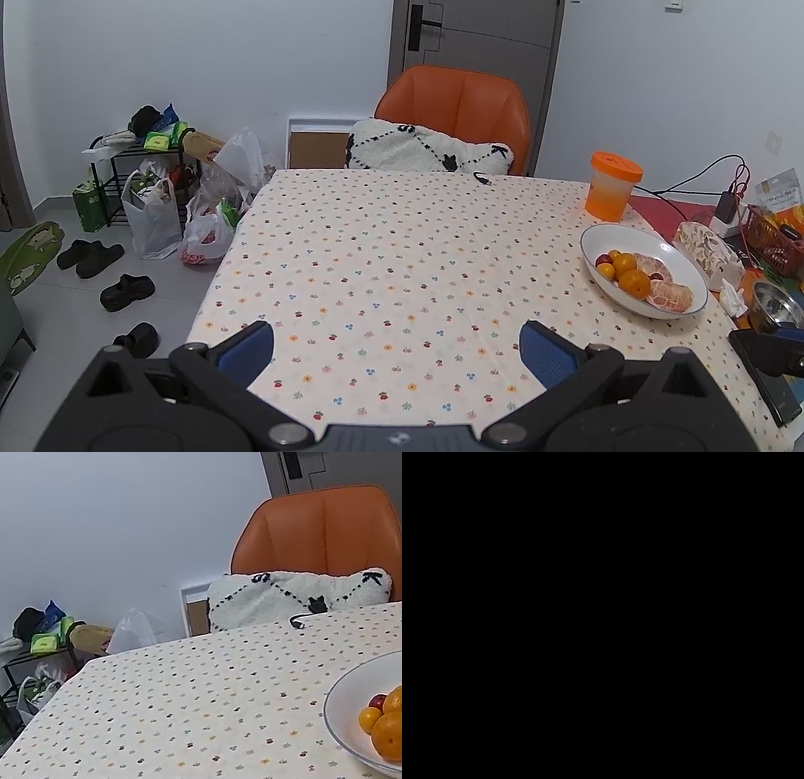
1. Tell which is farther away: the point at [68, 696] or the flower-print tablecloth at [215, 746].
1: the flower-print tablecloth at [215, 746]
2: the point at [68, 696]
2
2. Tell which is farther away: the point at [19, 478] or the point at [71, 747].
1: the point at [19, 478]
2: the point at [71, 747]
1
3. Tell which is farther away: the point at [236, 609] or the point at [223, 552].
1: the point at [223, 552]
2: the point at [236, 609]
1
4. Tell which is farther away: the point at [394, 664] or the point at [14, 566].
1: the point at [14, 566]
2: the point at [394, 664]
1
